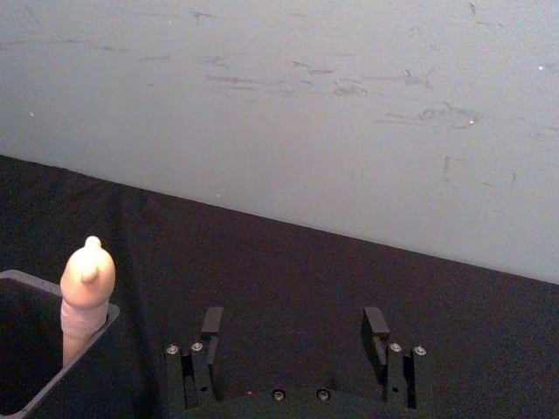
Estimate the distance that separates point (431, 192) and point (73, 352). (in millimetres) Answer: 341 millimetres
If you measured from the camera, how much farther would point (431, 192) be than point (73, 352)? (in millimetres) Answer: 229 millimetres
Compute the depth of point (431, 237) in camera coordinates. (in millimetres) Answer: 387 millimetres
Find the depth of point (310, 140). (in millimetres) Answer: 375 millimetres
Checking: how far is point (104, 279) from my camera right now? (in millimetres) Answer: 117 millimetres
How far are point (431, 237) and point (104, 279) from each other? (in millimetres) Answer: 357 millimetres
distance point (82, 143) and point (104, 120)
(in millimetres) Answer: 62 millimetres
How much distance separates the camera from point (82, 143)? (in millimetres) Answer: 476 millimetres
